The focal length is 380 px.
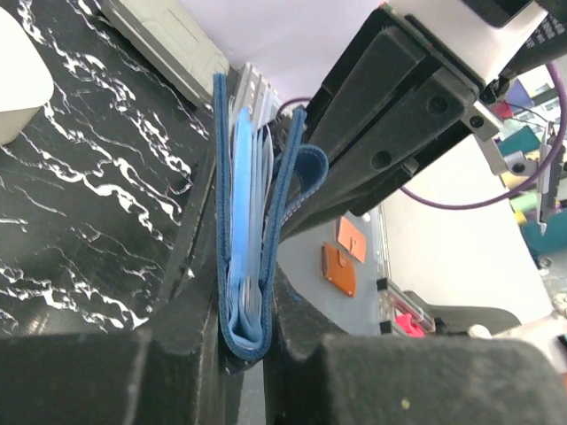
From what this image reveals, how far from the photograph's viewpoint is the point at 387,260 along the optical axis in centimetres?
102.9

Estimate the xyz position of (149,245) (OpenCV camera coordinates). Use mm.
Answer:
(-160, 40, 445)

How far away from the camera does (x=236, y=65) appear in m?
0.810

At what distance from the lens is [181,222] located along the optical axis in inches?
19.67

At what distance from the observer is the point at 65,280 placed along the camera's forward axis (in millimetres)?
350

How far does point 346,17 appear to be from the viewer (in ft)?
2.393

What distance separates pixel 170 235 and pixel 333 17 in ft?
1.726

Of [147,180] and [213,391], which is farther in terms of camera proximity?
[147,180]

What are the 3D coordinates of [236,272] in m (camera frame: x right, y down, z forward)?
(-0.011, 0.014, 0.087)

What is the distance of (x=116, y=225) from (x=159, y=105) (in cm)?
21.5

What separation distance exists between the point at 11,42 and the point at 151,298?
0.284m

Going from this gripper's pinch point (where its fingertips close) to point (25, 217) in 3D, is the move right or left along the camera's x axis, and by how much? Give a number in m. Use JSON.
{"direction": "left", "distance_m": 0.229}

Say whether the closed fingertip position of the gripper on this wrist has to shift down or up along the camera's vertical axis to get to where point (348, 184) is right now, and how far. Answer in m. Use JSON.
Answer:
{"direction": "up", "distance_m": 0.033}

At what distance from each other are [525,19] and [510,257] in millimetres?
2368

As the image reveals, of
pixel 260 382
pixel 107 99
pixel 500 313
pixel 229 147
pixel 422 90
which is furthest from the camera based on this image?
pixel 500 313

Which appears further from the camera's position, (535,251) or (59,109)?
(535,251)

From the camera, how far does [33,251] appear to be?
0.336 metres

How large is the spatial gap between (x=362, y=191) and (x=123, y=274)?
295mm

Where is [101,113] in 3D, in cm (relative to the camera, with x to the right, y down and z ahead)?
(-22.7, -12.3, 45.9)

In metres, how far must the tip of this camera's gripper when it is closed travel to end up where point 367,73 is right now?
0.101

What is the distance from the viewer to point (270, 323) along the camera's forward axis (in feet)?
0.280

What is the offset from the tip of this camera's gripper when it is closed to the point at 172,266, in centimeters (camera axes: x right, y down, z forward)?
(-12.2, 4.8, 31.3)

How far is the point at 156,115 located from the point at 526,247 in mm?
2460

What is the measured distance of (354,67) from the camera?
17.7cm

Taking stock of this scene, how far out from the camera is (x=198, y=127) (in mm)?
606

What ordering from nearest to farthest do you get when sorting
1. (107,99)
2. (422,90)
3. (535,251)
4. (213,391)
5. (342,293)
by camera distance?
(213,391) < (422,90) < (107,99) < (342,293) < (535,251)

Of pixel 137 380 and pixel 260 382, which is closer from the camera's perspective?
pixel 137 380
